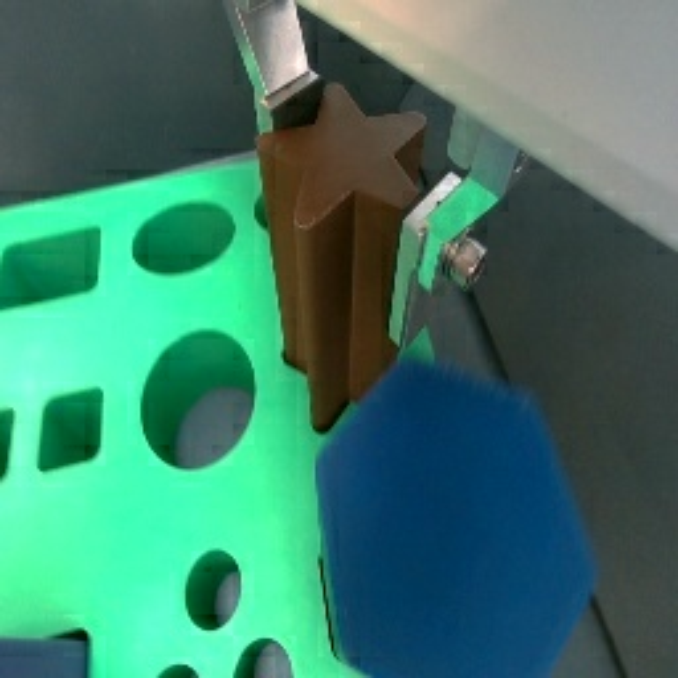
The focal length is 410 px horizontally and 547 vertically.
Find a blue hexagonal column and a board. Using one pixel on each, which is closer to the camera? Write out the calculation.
Blue hexagonal column: at (448, 544), depth ~ 7.1 cm
Board: at (107, 345), depth ~ 20.1 cm
Depths: 7.1 < 20.1
Answer: blue hexagonal column
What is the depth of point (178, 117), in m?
0.30
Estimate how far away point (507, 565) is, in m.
0.07
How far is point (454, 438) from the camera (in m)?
0.08
